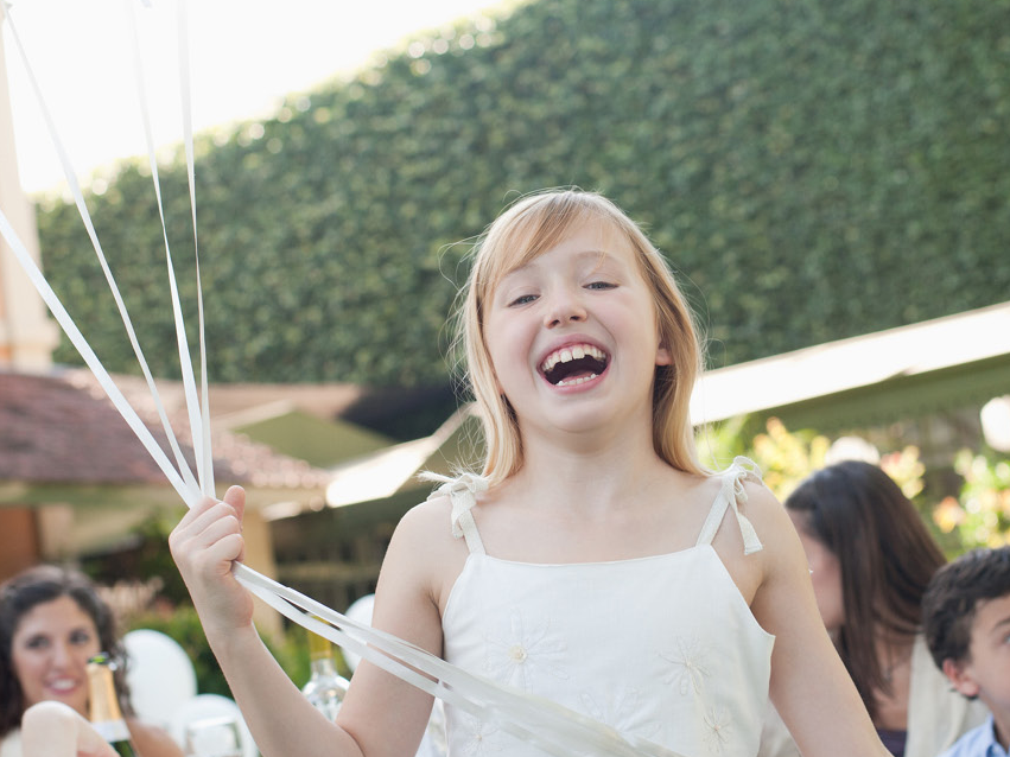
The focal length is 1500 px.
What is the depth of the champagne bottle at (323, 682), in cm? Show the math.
Edge pixels: (331, 642), (323, 716)
True size ≈ 14.0 cm
Apparent size = √((331 − 323)² + (716 − 642)²) = 74 px
Distance = focal length × true size ÷ apparent size = 1500 × 14.0 ÷ 74 = 283.8 cm
